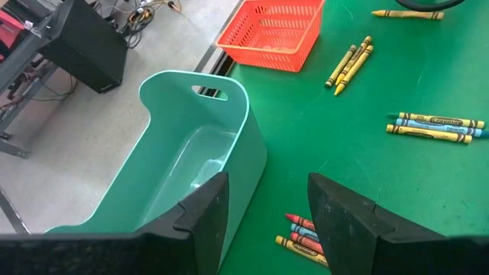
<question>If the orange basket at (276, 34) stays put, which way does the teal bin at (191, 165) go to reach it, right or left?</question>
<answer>right</answer>
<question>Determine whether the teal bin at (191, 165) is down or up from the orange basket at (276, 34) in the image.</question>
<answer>down</answer>
